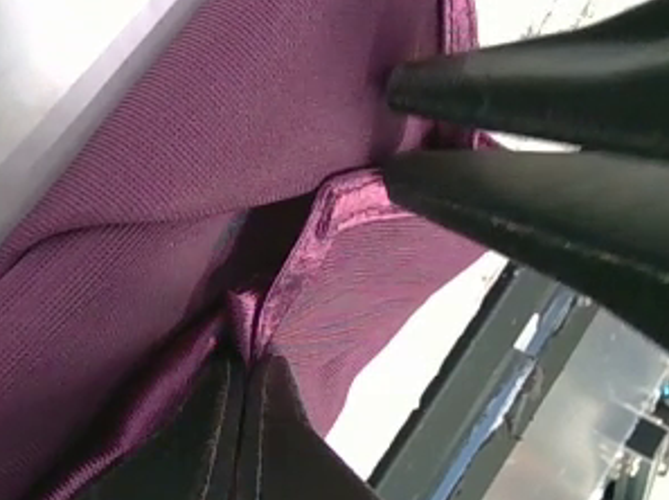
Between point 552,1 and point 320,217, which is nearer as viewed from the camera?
point 320,217

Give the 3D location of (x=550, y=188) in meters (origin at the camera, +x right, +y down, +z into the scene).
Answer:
(0.028, -0.008, 0.119)

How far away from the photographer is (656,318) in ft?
0.329

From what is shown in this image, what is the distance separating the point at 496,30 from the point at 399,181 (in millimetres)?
80

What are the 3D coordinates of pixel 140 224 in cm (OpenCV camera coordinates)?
(-2.5, -0.3, 11.4)

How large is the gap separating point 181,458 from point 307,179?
0.053m

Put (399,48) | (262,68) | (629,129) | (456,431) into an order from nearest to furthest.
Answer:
(629,129), (262,68), (399,48), (456,431)

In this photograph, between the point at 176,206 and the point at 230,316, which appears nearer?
the point at 176,206

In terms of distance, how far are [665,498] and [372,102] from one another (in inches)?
38.61

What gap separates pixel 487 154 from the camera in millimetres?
135

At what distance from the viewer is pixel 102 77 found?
108mm

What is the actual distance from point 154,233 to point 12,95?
0.027m

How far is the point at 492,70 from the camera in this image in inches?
4.42

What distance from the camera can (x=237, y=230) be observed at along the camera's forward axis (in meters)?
0.134

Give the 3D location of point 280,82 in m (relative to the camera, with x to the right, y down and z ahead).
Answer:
(-0.008, -0.023, 0.121)

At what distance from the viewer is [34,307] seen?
0.349 feet

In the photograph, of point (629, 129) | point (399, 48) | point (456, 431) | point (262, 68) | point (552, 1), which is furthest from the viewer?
point (456, 431)

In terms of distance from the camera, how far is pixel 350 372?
17.6 cm

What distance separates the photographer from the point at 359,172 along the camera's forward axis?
0.455 feet

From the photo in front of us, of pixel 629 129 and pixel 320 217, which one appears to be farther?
pixel 320 217

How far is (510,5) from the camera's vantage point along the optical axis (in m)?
0.198

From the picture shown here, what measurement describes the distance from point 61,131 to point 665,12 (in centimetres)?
8.2
